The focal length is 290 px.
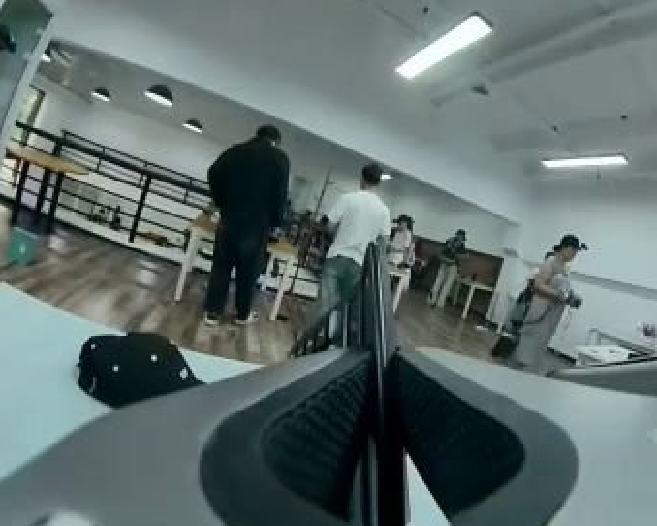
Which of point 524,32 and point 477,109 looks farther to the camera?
point 477,109

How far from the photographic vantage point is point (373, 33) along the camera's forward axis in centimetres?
290.2

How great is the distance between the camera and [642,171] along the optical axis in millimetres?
2644

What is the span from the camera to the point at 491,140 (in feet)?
13.913

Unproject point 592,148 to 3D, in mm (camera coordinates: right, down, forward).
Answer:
(3882, -1568, 3029)

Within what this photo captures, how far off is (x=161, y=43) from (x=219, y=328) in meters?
3.239

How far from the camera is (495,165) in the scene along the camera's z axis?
4411 millimetres

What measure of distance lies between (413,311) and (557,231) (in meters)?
2.995

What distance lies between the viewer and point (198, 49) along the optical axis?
9.335 feet

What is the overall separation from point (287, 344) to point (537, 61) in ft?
12.226

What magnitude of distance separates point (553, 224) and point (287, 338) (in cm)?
490.0

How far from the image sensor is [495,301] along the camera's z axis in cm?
525.5

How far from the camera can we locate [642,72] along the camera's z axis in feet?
4.741

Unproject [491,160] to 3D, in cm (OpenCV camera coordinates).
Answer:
(282.7, -174.5, 436.1)

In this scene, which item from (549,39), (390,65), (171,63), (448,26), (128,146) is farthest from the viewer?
(128,146)

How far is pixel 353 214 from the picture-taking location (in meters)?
2.291

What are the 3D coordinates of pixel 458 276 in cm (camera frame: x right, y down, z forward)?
(267.1, 34.6, 573.5)

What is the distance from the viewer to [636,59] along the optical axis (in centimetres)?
136.4

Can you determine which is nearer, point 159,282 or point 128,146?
point 159,282

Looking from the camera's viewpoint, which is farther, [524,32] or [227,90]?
[227,90]

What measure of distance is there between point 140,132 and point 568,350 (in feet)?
31.909

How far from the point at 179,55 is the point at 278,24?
128.6cm

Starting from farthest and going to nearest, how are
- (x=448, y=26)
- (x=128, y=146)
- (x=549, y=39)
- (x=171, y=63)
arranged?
1. (x=128, y=146)
2. (x=171, y=63)
3. (x=448, y=26)
4. (x=549, y=39)
